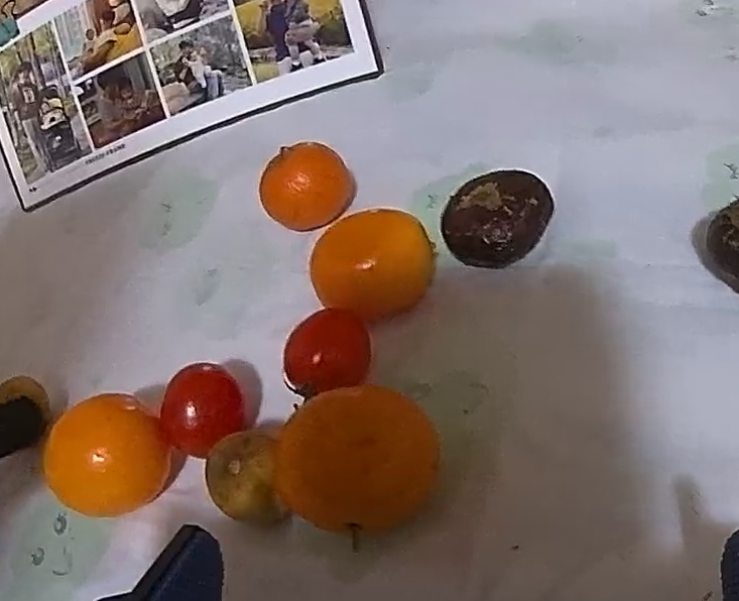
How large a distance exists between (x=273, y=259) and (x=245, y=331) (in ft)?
0.135

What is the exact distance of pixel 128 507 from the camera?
0.173m

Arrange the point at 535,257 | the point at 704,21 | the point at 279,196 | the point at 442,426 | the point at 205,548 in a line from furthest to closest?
1. the point at 704,21
2. the point at 279,196
3. the point at 535,257
4. the point at 442,426
5. the point at 205,548

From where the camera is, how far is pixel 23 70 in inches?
15.44

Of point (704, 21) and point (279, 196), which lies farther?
point (704, 21)

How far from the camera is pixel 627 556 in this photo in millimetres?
125

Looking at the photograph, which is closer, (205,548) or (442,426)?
(205,548)

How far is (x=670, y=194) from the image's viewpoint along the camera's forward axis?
21.4cm

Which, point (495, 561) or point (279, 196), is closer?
point (495, 561)

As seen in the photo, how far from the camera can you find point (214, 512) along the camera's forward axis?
0.174 meters

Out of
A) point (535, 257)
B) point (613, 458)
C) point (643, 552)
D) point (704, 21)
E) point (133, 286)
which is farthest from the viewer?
point (704, 21)

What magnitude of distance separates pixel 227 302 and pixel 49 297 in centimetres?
13.6

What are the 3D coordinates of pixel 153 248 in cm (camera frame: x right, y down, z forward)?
(-11.2, -2.8, 30.8)

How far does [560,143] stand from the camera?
10.28 inches

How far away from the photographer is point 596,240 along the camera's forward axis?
208 millimetres

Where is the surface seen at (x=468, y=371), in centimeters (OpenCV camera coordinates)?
(2.9, 2.1, 18.3)

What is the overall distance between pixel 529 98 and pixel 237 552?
253 mm

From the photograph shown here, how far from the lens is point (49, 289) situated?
0.320 metres

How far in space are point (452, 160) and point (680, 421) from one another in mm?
167

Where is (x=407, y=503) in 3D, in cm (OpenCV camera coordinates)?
(0.8, 4.6, 13.5)

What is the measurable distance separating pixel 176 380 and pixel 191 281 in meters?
0.095

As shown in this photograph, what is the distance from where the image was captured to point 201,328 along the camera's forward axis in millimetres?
242

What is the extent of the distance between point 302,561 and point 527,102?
0.244 metres
